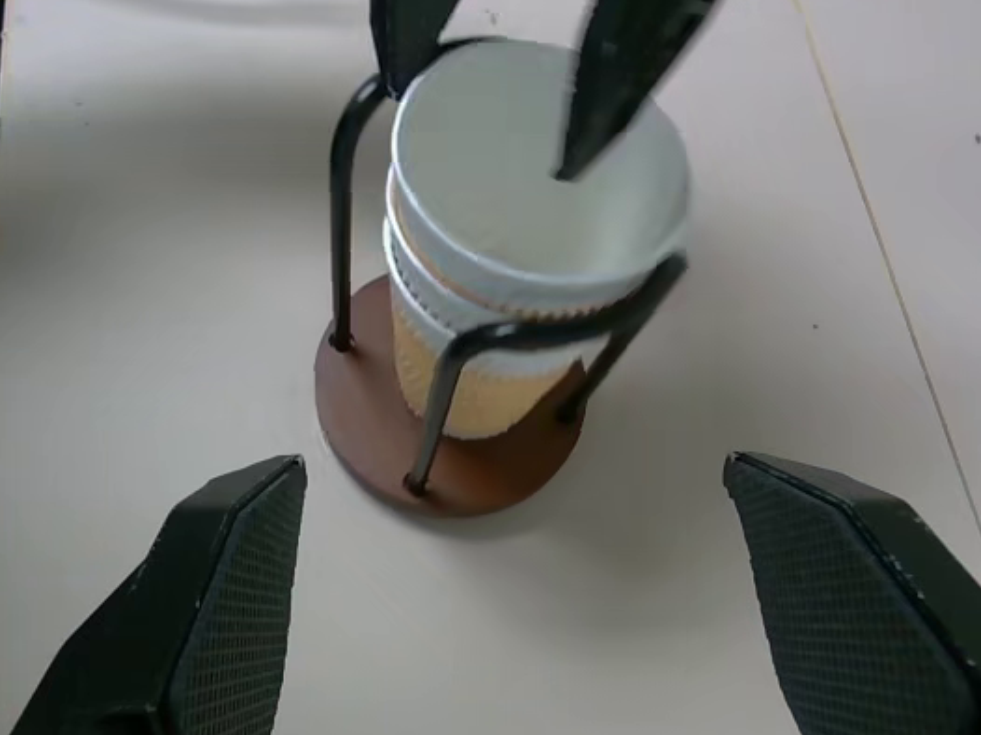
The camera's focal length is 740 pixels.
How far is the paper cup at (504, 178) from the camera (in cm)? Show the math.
Actual size ≈ 6.4 cm
Endpoints: (396, 178), (687, 178)
Size in pixels = 687 − 396 = 291 px
Depth = focal length × actual size / size in pixels = 740 × 6.4 / 291 = 16.3 cm
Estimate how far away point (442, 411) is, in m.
0.21
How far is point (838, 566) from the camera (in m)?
0.08
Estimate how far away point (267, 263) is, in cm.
30.3
